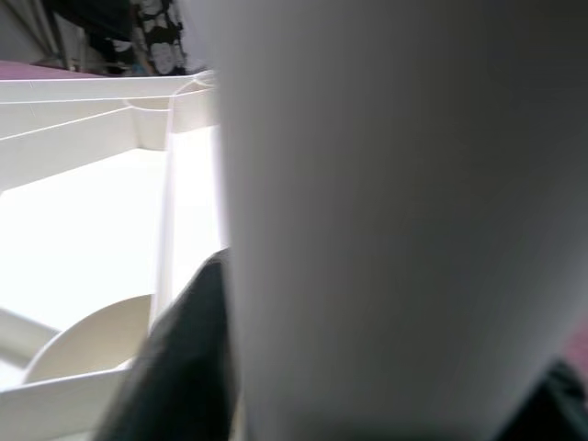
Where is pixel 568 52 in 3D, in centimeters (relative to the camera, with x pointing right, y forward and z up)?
(3.0, 4.1, 1.8)

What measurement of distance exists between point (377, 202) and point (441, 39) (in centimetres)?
2.0

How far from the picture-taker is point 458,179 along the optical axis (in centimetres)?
4.7

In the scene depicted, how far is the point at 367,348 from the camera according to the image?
6.1 centimetres

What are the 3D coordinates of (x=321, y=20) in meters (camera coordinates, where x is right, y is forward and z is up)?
(0.003, 0.042, 0.022)

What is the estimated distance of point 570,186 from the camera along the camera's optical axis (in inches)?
1.88

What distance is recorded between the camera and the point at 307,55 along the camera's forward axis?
45 mm

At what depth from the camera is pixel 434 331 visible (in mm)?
58

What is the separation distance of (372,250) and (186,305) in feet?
0.120

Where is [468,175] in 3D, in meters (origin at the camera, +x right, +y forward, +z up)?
(0.022, 0.047, 0.005)

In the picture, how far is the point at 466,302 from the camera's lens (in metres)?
0.056

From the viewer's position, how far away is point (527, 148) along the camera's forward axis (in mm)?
46

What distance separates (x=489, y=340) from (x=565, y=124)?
0.035 meters

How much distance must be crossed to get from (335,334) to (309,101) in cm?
3.7

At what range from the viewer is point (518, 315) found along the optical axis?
0.190 feet

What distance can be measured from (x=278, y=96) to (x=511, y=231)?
3.6cm

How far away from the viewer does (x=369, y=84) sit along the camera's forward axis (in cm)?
4.4
